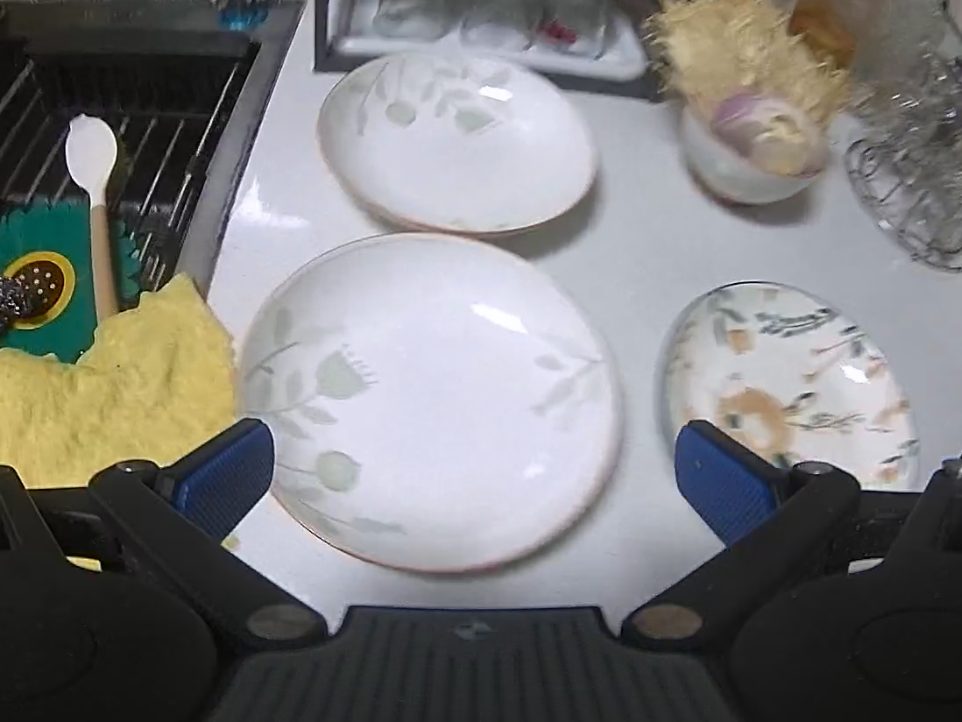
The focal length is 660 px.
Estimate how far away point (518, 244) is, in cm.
41.6
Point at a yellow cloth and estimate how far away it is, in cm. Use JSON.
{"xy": [149, 391], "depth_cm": 31.1}
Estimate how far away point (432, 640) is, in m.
0.057
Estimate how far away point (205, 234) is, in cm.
38.2
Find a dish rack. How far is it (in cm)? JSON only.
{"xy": [168, 106], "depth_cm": 53.8}
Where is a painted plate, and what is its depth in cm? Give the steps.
Pixel: (475, 145)
Edges: (318, 132), (596, 156)
Size in the image = sqrt((596 - 318)^2 + (156 - 132)^2) = 279 px
Actual size: about 18.3 cm
Depth = focal length * actual size / size in the image = 660 * 18.3 / 279 = 43.3 cm
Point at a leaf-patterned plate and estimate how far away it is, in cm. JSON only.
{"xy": [435, 395], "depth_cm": 34.2}
